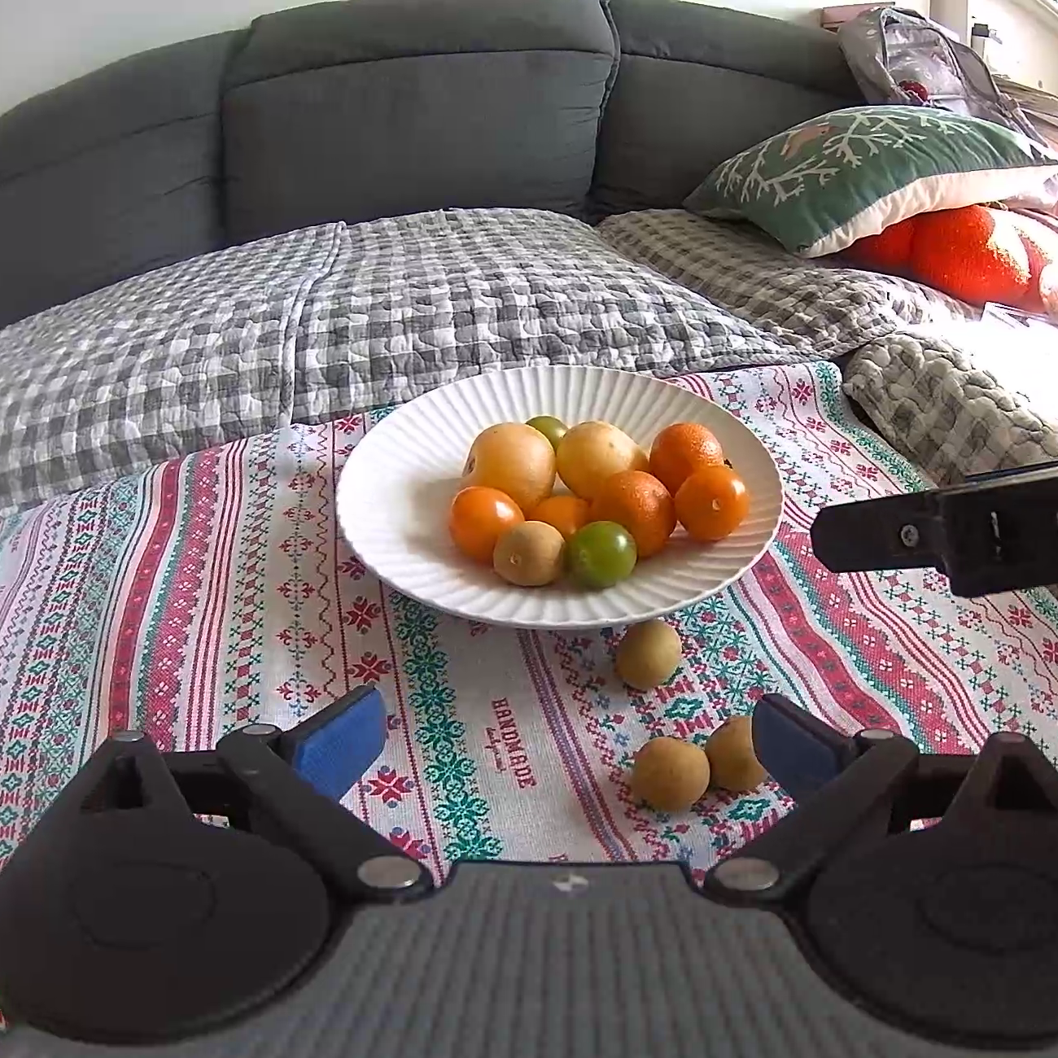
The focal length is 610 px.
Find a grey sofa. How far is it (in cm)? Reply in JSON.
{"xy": [425, 114], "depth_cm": 66.3}
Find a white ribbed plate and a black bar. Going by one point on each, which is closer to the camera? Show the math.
White ribbed plate: at (392, 504), depth ≈ 28.0 cm
Black bar: at (1027, 529), depth ≈ 8.5 cm
Comparison: 8.5 < 28.0
Closer to the camera: black bar
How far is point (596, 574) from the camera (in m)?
0.238
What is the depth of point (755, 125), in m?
0.748
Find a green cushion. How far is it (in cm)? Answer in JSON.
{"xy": [872, 171], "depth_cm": 44.0}
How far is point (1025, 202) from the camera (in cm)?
50.4
